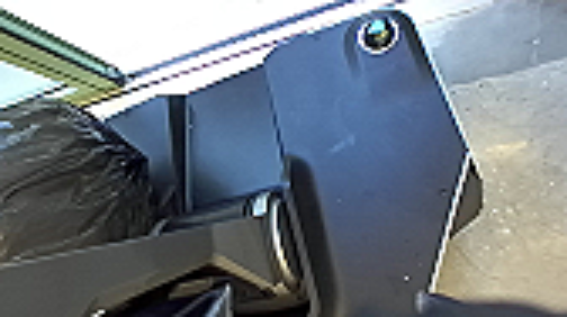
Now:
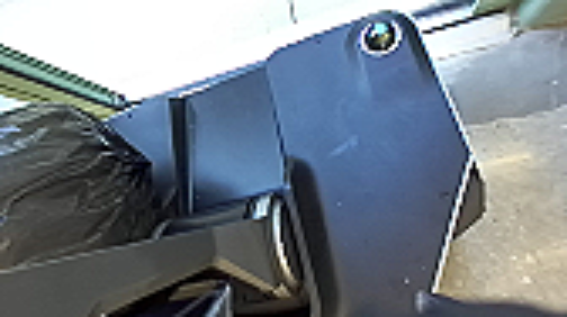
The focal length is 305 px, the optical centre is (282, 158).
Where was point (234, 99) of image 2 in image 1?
[232, 97]
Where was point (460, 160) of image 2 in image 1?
[457, 157]
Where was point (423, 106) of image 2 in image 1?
[420, 103]
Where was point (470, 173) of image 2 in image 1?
[467, 172]
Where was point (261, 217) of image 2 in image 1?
[262, 213]
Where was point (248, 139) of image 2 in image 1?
[246, 137]
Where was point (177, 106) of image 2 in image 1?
[176, 103]
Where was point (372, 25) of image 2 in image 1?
[371, 21]
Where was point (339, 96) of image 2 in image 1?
[337, 93]
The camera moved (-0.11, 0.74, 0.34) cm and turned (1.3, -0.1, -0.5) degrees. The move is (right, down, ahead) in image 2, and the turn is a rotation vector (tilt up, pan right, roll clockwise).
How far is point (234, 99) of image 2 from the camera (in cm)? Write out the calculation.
Same point in image 1: (232, 97)
Lens distortion: small
Without the rotation = (232, 97) rotated by (-1.3, 0.1, 0.5) degrees = (233, 104)
Disparity in y = 104 - 99 = 5 px, too small to triangulate
Depth ≈ 53.5 cm
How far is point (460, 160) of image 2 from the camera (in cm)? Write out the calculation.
Same point in image 1: (457, 157)
Lens distortion: small
Without the rotation = (457, 157) rotated by (-1.3, 0.1, 0.5) degrees = (458, 165)
Disparity in y = 165 - 160 = 5 px, too small to triangulate
Depth ≈ 37.9 cm
